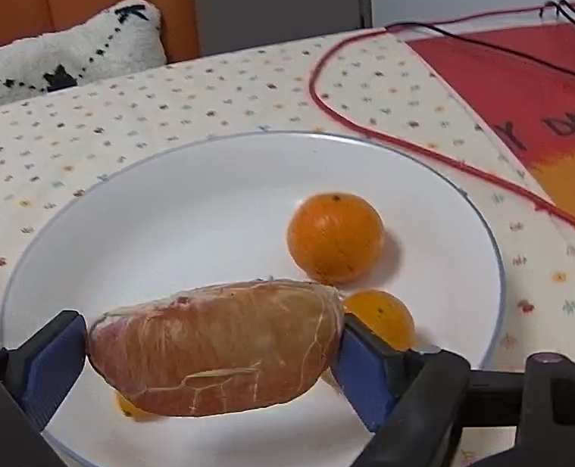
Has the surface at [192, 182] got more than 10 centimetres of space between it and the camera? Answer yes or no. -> yes
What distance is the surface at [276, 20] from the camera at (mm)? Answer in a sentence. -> The distance between the lens and the surface at [276, 20] is 1861 millimetres.
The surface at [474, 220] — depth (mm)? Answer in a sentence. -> From the lens, the surface at [474, 220] is about 233 millimetres away.
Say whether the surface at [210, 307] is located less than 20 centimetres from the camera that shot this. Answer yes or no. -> yes
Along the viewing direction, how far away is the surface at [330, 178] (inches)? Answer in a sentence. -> The camera sees the surface at [330, 178] at a depth of 11.4 inches.
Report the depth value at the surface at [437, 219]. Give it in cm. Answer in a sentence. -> The distance between the lens and the surface at [437, 219] is 24.9 centimetres.
